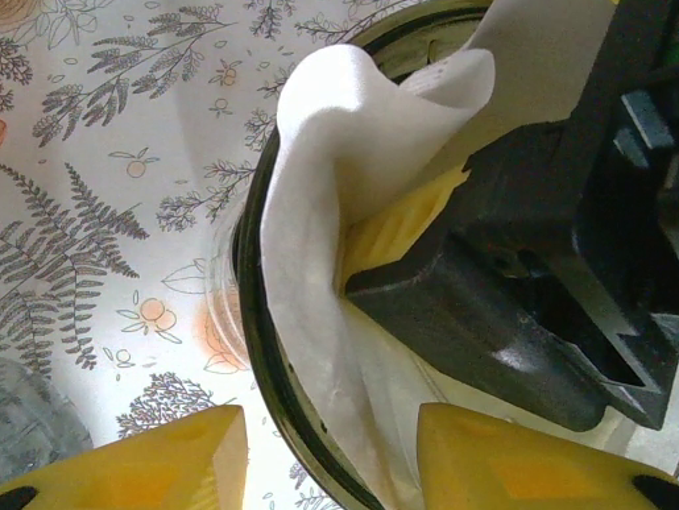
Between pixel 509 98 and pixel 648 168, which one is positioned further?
pixel 509 98

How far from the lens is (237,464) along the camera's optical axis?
0.287 feet

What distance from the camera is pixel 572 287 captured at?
66mm

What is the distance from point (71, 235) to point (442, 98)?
0.670 feet

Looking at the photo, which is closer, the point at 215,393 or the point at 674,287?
the point at 674,287

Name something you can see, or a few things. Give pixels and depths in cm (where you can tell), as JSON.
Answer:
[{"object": "white paper coffee filter", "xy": [319, 186], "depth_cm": 8.0}, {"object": "dark green glass dripper", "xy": [251, 319]}]

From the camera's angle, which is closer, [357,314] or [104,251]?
[357,314]

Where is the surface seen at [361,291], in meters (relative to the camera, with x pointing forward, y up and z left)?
(0.090, -0.006, -0.004)

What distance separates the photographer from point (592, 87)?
0.220ft

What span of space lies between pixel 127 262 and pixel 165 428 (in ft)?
0.57

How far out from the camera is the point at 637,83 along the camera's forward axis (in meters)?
0.06

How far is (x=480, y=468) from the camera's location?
68 mm

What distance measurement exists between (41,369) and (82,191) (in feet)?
0.27

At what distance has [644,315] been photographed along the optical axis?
0.230ft

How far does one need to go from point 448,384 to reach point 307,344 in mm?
39

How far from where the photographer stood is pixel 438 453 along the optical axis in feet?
0.26

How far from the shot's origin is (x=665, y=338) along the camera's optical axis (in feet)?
0.26

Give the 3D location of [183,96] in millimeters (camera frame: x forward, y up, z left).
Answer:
(246, 77, 76)
